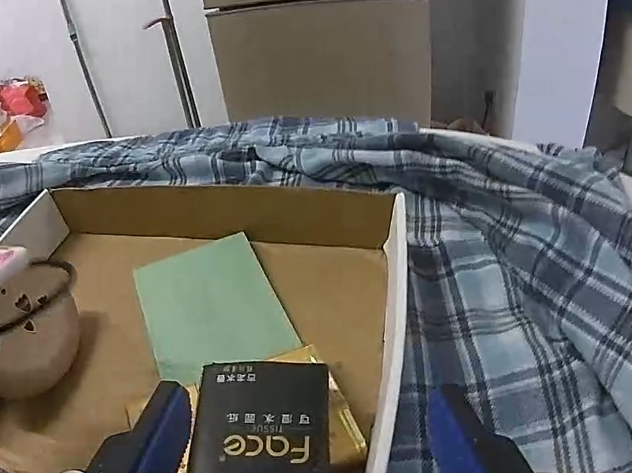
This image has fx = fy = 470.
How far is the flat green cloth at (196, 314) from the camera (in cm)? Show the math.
Actual span ≈ 7.0 cm
Endpoints: (146, 332), (272, 288)
Span in pixels = √((272 - 146)² + (332 - 288)²) = 133 px
Depth = focal length × actual span / span in pixels = 470 × 7.0 / 133 = 24.7 cm
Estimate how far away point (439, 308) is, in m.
0.233
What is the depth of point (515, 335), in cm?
21.1
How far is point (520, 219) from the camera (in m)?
0.250
